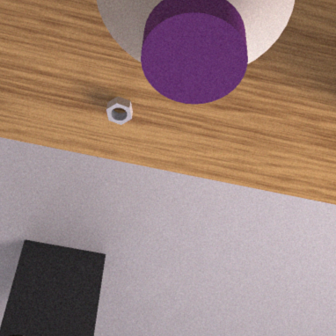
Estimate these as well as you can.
Query: Work out how far the nut at (117,115) is from the point at (161,73). In millimetres, please. Format: JSON
Result: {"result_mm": 177}
Query: Find the depth of the bottle at (195,10). In millimetres, please. Format: JSON
Result: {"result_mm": 171}
Query: Is the point at (191,243) farther from the camera than the nut at (117,115), or is it the other way around? Format: JSON
Result: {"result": "point at (191,243)"}
Query: Can you estimate how far the point at (258,1) is from the bottle at (195,10), in millimetres? Format: JSON
Result: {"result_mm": 30}
Query: From the camera, how far is the point at (329,258), in millimetres? Format: JSON
Result: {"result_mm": 1735}
Query: Judging from the image, how far is the point at (279,192) from the point at (216,310), in millimetres? Format: JSON
Result: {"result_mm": 1570}
Query: What depth would a depth sensor at the camera report for the point at (279,192), in millimetres? Format: JSON
Result: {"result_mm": 396}
